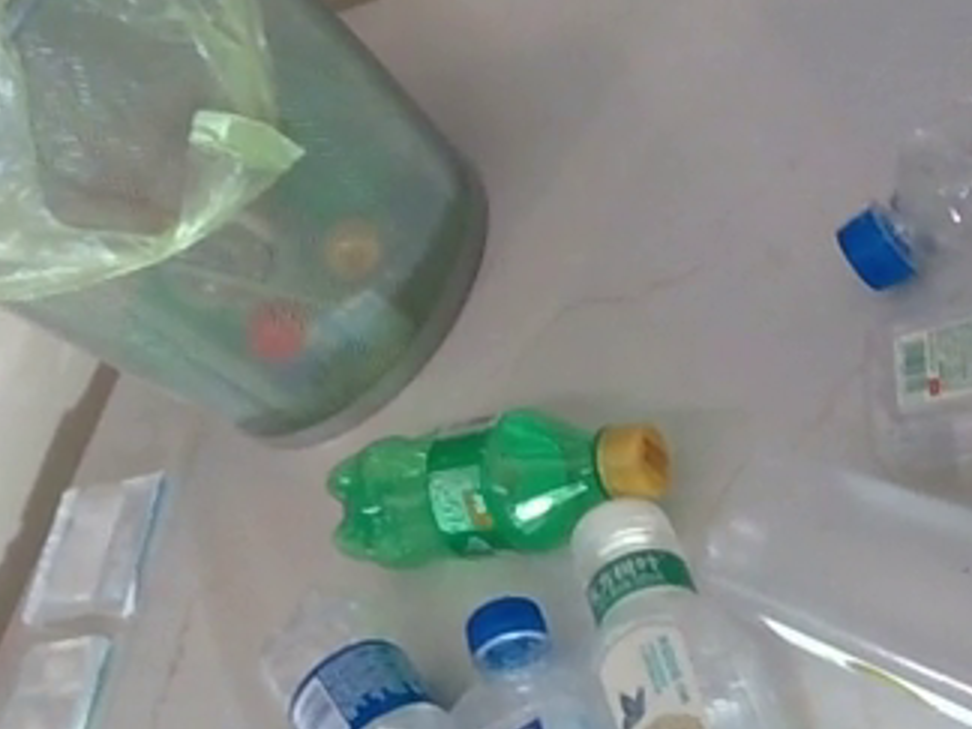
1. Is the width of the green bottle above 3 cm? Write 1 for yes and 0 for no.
1
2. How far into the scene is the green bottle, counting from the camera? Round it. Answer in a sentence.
It's roughly 48 cm from the lens.
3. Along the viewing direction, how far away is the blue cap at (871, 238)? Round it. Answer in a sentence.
I'd estimate 44 cm.
